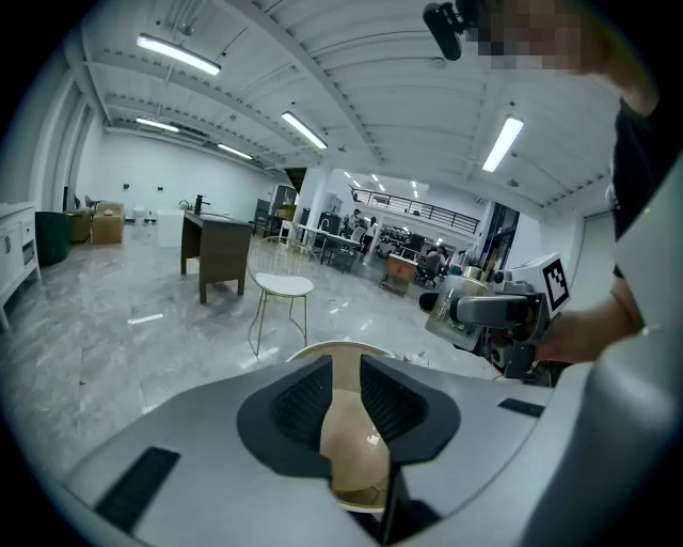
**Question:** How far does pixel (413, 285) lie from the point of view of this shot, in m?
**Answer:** About 3.662m.

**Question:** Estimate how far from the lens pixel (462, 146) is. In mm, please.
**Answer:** About 1885mm from the camera.

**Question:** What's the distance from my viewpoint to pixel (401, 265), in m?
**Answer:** That's 3.291m.

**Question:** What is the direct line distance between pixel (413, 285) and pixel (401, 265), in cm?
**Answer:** About 73.2cm.

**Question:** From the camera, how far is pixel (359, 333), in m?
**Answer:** Roughly 1.649m from the viewpoint.

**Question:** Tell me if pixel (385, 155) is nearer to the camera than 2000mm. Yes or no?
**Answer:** no

